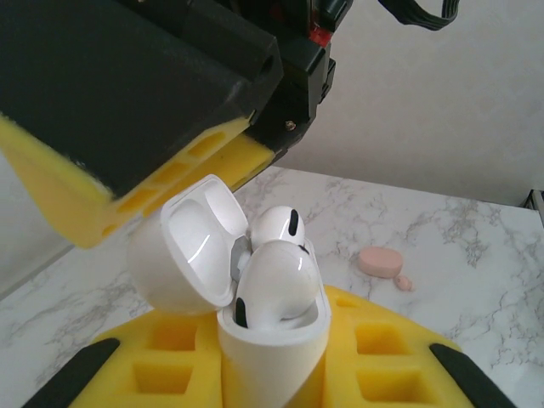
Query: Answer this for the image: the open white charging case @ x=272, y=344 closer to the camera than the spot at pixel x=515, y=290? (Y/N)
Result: Y.
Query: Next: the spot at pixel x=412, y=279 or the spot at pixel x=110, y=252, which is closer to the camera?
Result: The spot at pixel x=412, y=279.
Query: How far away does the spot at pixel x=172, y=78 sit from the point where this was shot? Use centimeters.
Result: 6.6 centimeters.
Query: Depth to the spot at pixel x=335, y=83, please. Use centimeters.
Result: 67.6 centimeters.
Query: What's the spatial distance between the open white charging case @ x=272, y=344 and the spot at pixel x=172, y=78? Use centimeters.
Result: 5.3 centimeters.
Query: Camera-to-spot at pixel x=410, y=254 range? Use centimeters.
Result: 50.0 centimeters.
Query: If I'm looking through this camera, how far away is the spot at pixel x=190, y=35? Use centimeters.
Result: 7.0 centimeters.
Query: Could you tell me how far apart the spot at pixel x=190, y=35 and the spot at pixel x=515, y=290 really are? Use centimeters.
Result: 51.6 centimeters.
